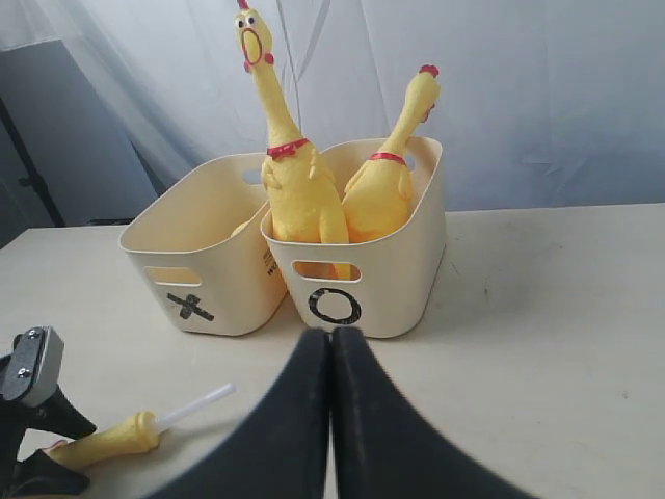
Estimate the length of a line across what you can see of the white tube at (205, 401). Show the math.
Real size ≈ 8.9 cm
Edges: (154, 427), (235, 387)
Apparent size = √((235 − 154)² + (427 − 387)²) = 90 px
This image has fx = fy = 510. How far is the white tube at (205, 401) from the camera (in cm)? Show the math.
Distance = focal length × real size ÷ apparent size = 510 × 8.9 ÷ 90 = 50.4 cm
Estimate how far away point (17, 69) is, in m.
1.172
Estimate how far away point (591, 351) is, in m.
0.495
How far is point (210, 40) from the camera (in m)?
0.886
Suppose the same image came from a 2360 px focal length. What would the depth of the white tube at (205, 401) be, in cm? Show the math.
Distance = focal length × real size ÷ apparent size = 2360 × 8.9 ÷ 90 = 233.4 cm
